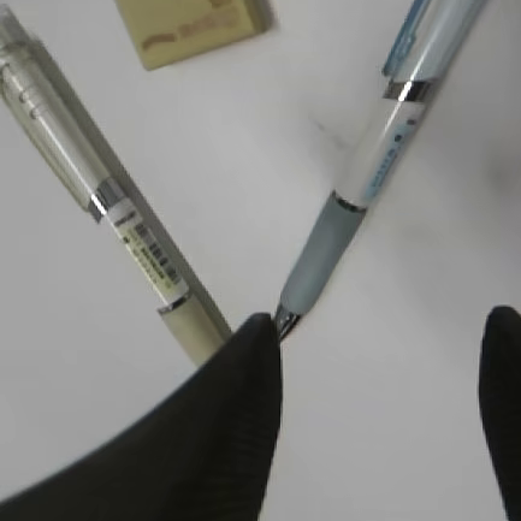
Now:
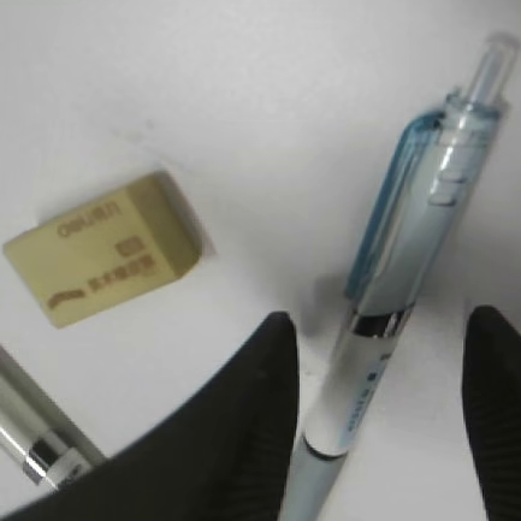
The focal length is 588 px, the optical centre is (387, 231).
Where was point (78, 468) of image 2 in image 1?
[133, 214]
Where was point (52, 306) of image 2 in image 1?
[145, 47]
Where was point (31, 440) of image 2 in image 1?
[98, 181]
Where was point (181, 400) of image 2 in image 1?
[232, 161]
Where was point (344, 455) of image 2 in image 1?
[365, 211]
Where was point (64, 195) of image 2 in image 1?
out of view
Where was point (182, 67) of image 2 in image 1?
out of view
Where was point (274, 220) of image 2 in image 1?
[332, 1]
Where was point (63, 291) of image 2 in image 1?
[157, 34]
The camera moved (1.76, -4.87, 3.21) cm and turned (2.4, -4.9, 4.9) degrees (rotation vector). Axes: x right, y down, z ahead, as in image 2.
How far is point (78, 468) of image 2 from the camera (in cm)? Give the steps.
Match in image 1: (133, 214)
Lens distortion: small
With the camera's turn undone = (133, 214) rotated by (-2.4, 4.9, -4.9) degrees = (191, 258)
Parallax in y = 258 - 468 = -210 px
Pixels from centre = 258 - 231 = 27 px
Depth = (focal length * move down - pixels from centre * move ahead) / parallax = (588 * (-4.87) - 27 * 3.21) / (-210) = (-2863.56 - 86.67) / (-210) = -2950.23 / (-210) = 14.0 cm
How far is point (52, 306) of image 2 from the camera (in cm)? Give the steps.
Match in image 1: (145, 47)
Lens distortion: small
With the camera's turn undone = (145, 47) rotated by (-2.4, 4.9, -4.9) degrees = (191, 97)
Parallax in y = 97 - 306 = -209 px
Pixels from centre = 97 - 231 = -134 px
Depth = (focal length * move down - pixels from centre * move ahead) / parallax = (588 * (-4.87) - (-134) * 3.21) / (-209) = (-2863.56 - (-430.14)) / (-209) = -2433.42 / (-209) = 11.6 cm
